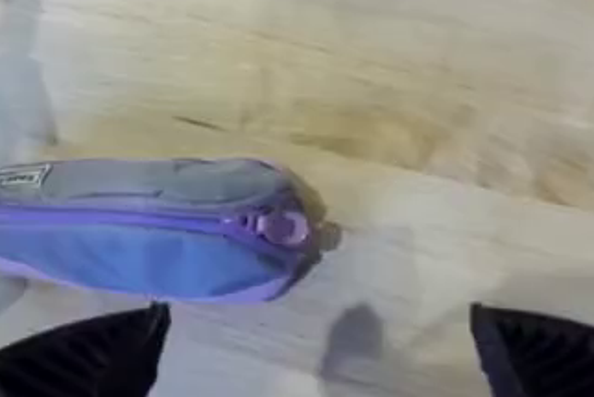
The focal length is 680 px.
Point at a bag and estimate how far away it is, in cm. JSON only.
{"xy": [183, 228], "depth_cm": 33.8}
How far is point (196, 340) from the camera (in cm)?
43.1
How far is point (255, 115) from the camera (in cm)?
43.5
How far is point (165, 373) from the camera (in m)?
0.433
